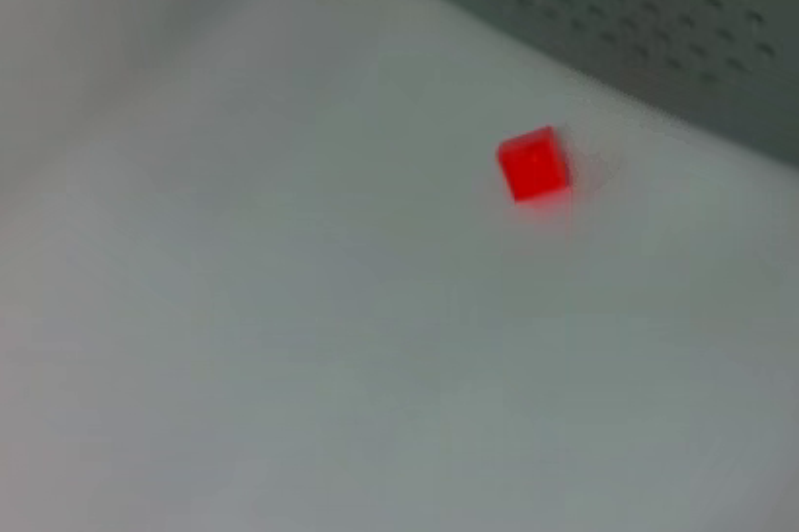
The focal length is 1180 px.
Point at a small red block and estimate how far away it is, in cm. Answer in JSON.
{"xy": [532, 164], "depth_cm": 32.2}
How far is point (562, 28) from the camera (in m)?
0.31
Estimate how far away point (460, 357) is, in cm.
31.7
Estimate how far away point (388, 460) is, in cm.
31.2
